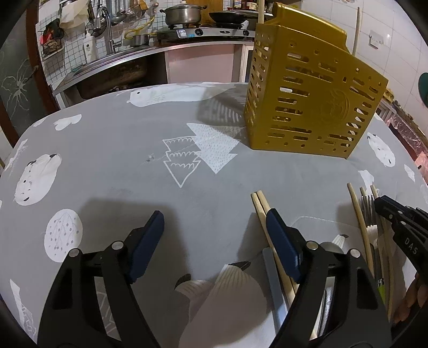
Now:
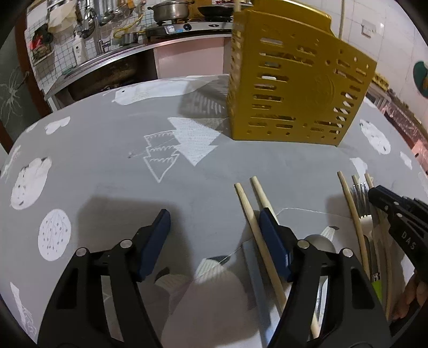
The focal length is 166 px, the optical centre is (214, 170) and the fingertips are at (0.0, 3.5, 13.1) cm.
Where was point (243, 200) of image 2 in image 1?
[259, 209]
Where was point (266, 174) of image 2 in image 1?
[281, 186]
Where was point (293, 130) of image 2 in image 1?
[307, 142]
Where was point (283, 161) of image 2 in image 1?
[298, 173]
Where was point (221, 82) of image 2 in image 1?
[238, 91]
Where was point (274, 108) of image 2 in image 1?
[293, 120]
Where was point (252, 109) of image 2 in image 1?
[272, 120]
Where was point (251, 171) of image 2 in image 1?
[267, 182]
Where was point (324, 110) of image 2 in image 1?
[338, 124]
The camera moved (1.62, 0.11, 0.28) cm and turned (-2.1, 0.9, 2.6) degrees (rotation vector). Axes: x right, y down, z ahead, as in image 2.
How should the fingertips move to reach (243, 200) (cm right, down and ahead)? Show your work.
Same point in image 1: (259, 209)
Lens distortion: too large to triangulate
Depth ≈ 12.7 cm
Right of the camera = (x - centre x) · depth / focal length = (243 - 214) · 12.7 / 166 = 2.2 cm
Down from the camera = (y - centre y) · depth / focal length = (200 - 170) · 12.7 / 166 = 2.3 cm
Offset = (right, down, depth) - fingertips = (2.2, 2.3, 12.7) - (0.0, 3.5, 13.1) = (2.2, -1.2, -0.4) cm
Between the fingers? maybe
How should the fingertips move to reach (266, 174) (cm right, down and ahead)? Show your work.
Same point in image 1: (281, 186)
Lens distortion: too large to triangulate
Depth ≈ 14.5 cm
Right of the camera ≈ 4.8 cm
Down from the camera ≈ 0.4 cm
Offset = (right, down, depth) - fingertips = (4.8, 0.4, 14.5) - (0.0, 3.5, 13.1) = (4.8, -3.1, 1.4) cm
Between the fingers? no
